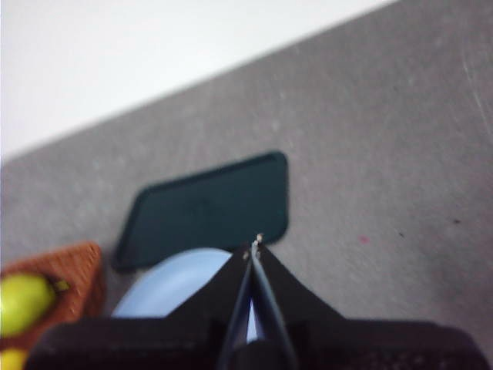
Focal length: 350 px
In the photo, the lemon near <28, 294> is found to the left of the gripper.
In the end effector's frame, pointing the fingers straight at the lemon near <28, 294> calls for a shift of 29 cm left and 22 cm down.
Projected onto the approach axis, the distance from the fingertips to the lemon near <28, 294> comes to 25 cm.
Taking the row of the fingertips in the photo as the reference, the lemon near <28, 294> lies below it.
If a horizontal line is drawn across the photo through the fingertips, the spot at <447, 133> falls above it.
